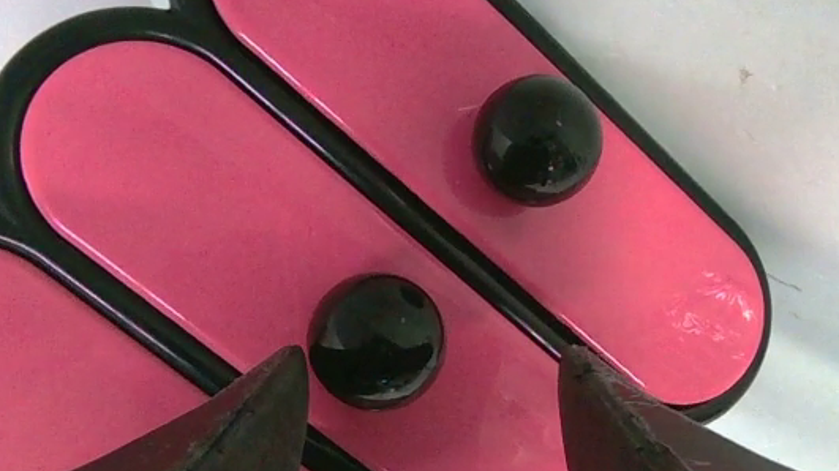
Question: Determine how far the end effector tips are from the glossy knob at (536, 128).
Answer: 5.5 centimeters.

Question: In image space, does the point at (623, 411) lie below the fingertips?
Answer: Yes.

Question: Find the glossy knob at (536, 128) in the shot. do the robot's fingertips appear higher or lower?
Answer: Lower.

